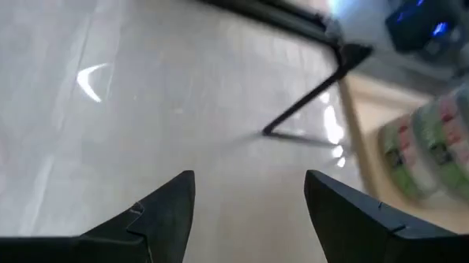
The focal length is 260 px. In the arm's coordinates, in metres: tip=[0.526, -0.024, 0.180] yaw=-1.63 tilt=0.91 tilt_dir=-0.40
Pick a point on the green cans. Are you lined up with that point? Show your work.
Green cans: pixel (433, 142)
Spot straight below the gripper: (170, 235)
Gap right in the image ≈ 0.139 m
Gap up in the image ≈ 0.047 m
Image right, in the arm's axes = (cos(yaw), sin(yaw)) = (cos(-1.63), sin(-1.63)) = (-0.059, -0.998)
Image up, in the arm's axes = (-sin(yaw), cos(yaw)) = (0.998, -0.059)
Move = gap right × image right + gap up × image up = 0.139 × (-0.059, -0.998) + 0.047 × (0.998, -0.059) = (0.039, -0.141) m
Target = tip + move = (0.526, -0.024) + (0.039, -0.141) = (0.565, -0.165) m
Length of the move = √(0.039² + (-0.141)²) = 0.146 m
Lined up (within 0.02 m)? 0.146 ≥ 0.02, so no
